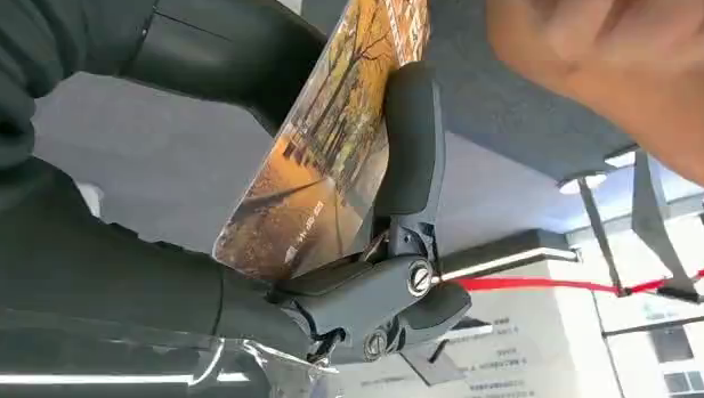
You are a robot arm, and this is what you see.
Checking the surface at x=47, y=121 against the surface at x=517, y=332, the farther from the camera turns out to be the surface at x=517, y=332.
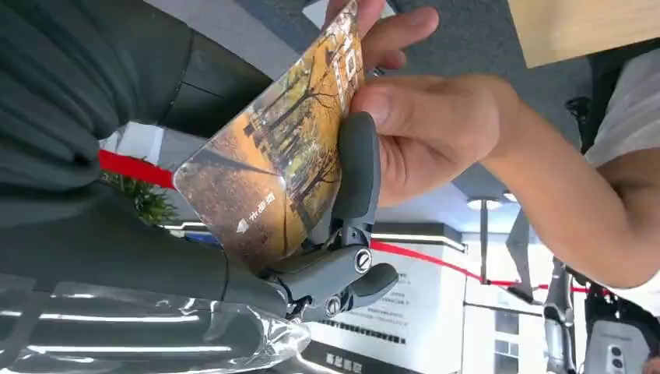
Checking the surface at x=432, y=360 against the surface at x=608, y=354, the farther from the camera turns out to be the surface at x=432, y=360.
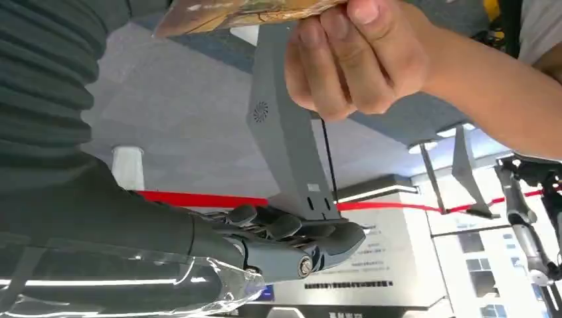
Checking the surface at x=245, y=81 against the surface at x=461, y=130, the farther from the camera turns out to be the surface at x=461, y=130.
